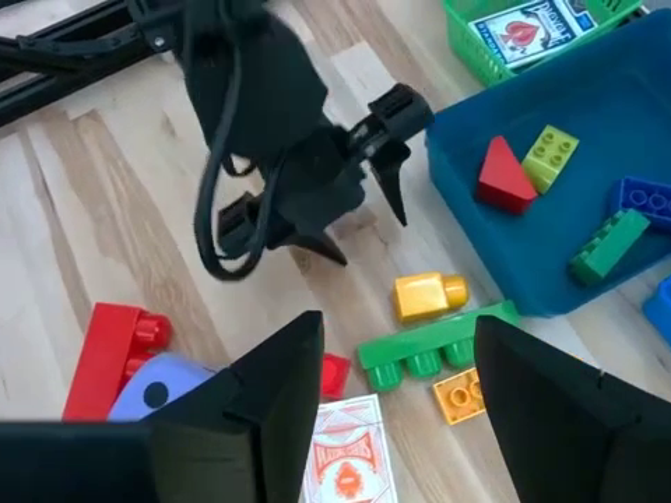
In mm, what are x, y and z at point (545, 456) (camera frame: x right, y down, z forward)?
(34, 33, 71)

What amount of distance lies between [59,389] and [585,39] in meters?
0.546

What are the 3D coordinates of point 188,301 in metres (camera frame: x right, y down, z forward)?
(-0.129, 0.044, 0.405)

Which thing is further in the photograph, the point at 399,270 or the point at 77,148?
the point at 77,148

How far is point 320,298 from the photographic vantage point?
39.6 cm

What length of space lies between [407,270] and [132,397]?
9.14 inches

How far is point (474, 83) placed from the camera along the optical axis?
0.451m

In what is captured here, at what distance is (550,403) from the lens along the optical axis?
0.230 feet

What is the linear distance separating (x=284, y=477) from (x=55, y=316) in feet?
1.362

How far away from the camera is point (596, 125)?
1.385 ft

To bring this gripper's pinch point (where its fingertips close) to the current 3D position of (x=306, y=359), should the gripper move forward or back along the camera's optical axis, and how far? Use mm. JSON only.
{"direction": "back", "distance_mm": 24}

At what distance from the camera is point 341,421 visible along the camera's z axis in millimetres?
345

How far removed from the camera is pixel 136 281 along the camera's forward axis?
16.36 inches

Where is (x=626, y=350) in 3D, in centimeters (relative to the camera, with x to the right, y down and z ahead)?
(23.9, 8.1, 35.8)

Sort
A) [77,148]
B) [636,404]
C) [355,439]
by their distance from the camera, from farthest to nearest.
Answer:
1. [77,148]
2. [355,439]
3. [636,404]

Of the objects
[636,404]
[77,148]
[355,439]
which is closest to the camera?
[636,404]

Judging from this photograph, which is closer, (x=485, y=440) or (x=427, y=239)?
(x=485, y=440)

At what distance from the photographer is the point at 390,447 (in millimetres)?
352

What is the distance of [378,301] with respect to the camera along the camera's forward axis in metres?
0.390

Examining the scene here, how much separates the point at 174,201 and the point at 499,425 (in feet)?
1.325

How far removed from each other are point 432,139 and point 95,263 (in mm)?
321

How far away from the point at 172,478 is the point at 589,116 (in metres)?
0.489

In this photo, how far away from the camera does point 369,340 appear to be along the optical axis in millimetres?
380

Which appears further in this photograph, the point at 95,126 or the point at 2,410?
the point at 95,126

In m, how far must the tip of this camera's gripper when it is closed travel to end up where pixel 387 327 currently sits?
0.279

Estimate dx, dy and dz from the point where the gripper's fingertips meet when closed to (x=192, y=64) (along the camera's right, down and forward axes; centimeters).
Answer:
(-7.8, -10.1, 9.3)

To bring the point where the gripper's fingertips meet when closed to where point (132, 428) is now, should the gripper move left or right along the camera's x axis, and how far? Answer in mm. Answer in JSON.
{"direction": "left", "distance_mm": 31}
